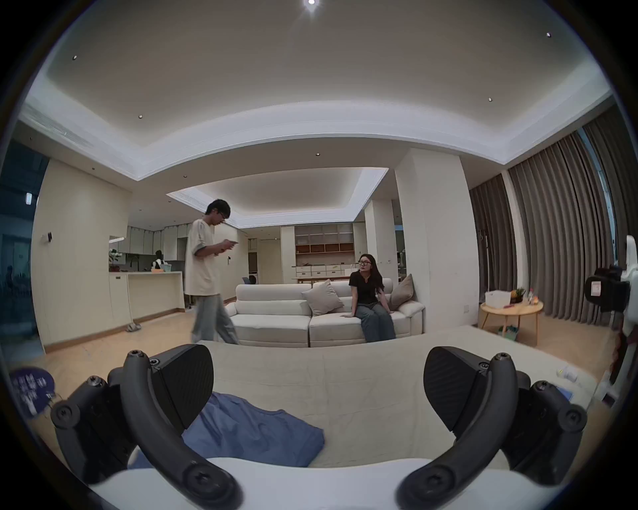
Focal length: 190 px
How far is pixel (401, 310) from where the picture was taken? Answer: 80.5 in
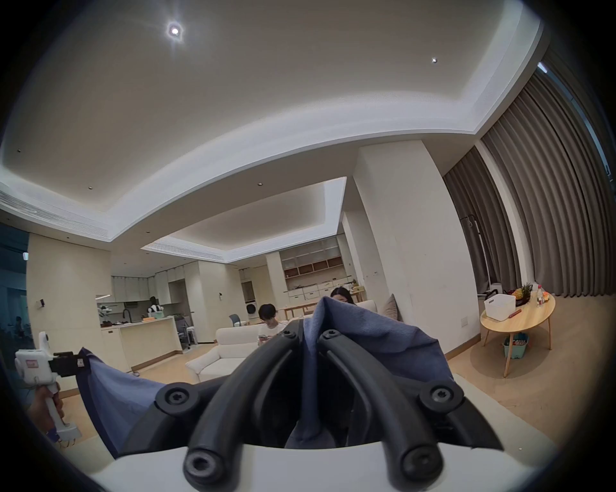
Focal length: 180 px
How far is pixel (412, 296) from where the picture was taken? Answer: 54.6 in
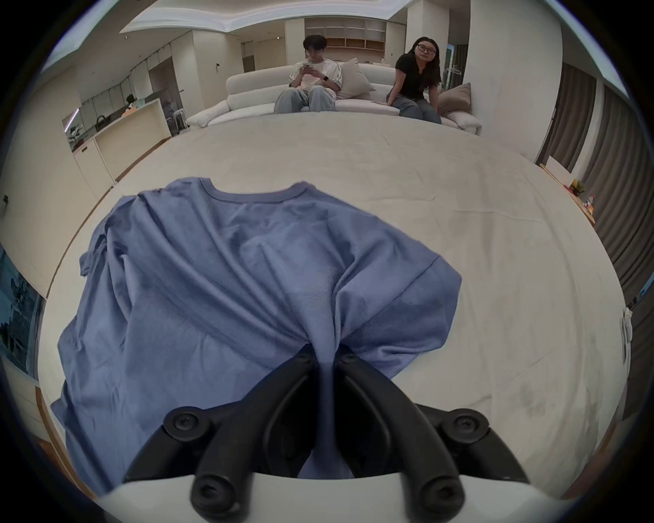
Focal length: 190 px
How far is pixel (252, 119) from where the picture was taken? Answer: 21.1 in
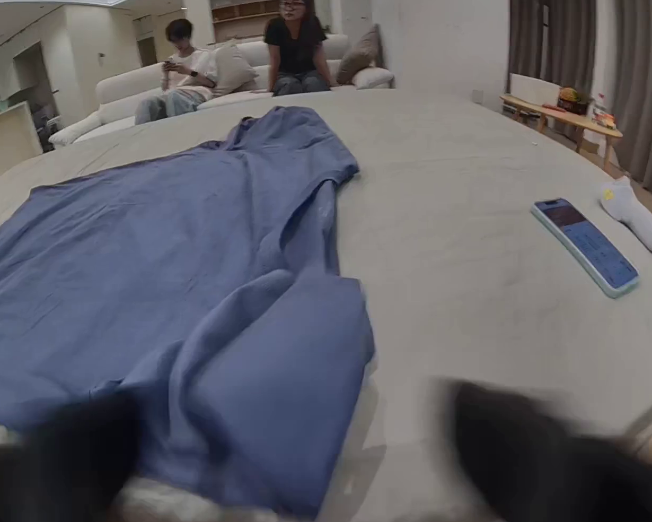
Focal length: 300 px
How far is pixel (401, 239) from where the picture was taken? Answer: 10.6 in
